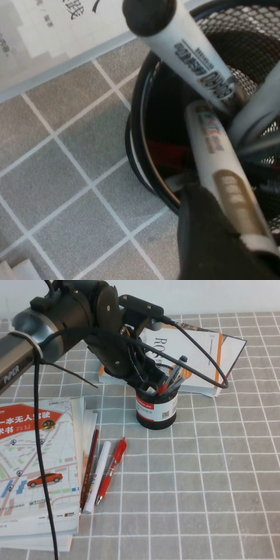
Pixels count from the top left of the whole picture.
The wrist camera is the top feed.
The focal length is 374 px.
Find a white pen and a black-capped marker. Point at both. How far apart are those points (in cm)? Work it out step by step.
White pen: at (225, 181), depth ≈ 12.9 cm
Black-capped marker: at (181, 38), depth ≈ 11.3 cm
Gap across the image ≈ 4.8 cm
Depth gap = 12.9 - 11.3 = 1.6 cm
Total distance = √(gap across the image² + depth gap²) = √(4.8² + 1.6²) = 5.1 cm
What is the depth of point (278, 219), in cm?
14.7
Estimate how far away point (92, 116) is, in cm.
23.4
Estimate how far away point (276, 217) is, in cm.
14.8
